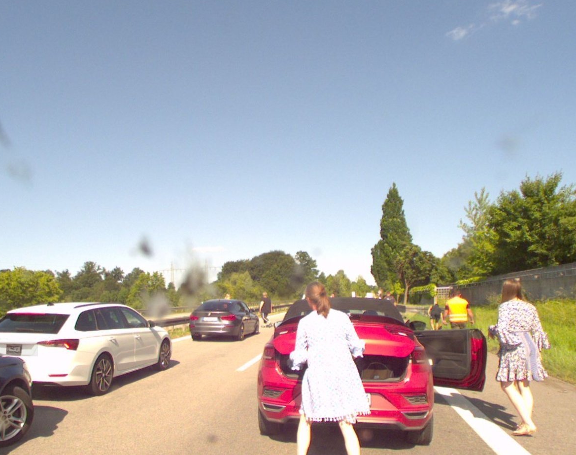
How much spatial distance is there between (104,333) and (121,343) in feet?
1.95

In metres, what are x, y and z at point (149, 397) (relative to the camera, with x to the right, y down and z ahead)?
(-2.16, 2.58, 6.86)

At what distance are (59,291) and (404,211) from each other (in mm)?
41830

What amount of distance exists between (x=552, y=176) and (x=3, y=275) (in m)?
41.6

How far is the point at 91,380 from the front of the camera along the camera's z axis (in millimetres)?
6726

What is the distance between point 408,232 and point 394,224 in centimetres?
203

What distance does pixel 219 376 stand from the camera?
8746 millimetres

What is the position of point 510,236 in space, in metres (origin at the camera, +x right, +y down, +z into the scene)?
(11.53, 0.73, 27.93)

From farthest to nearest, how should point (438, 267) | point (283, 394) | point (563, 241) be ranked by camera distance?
point (438, 267) > point (563, 241) > point (283, 394)

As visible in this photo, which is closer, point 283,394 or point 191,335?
point 283,394

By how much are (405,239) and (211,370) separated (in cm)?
5398

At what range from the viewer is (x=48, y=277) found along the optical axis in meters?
42.1

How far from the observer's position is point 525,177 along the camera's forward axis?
92.7 feet

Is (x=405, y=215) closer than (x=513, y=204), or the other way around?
(x=513, y=204)

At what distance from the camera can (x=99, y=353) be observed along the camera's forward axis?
686 cm

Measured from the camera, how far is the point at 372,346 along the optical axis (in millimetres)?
4363

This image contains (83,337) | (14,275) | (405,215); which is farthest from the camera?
(405,215)

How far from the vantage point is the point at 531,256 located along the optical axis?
28043 millimetres

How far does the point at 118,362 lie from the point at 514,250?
1008 inches

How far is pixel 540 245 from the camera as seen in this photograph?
87.4 feet

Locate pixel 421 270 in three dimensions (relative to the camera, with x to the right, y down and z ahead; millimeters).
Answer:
(13297, 4774, 52587)

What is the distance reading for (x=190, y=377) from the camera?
28.4 feet

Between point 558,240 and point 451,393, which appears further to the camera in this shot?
point 558,240
